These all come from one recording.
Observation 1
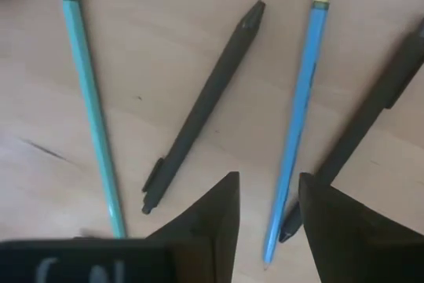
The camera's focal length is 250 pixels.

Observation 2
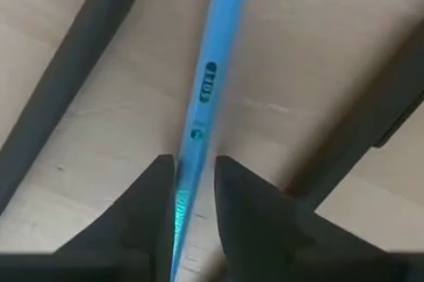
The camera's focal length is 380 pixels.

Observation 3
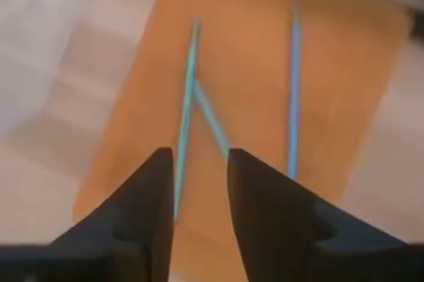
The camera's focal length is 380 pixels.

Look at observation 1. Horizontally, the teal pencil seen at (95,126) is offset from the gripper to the left.
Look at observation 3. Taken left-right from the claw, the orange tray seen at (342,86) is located 149 mm right.
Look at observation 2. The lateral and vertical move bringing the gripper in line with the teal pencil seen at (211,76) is 1 mm right and 30 mm up.
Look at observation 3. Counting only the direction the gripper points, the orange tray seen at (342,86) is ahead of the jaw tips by 229 mm.
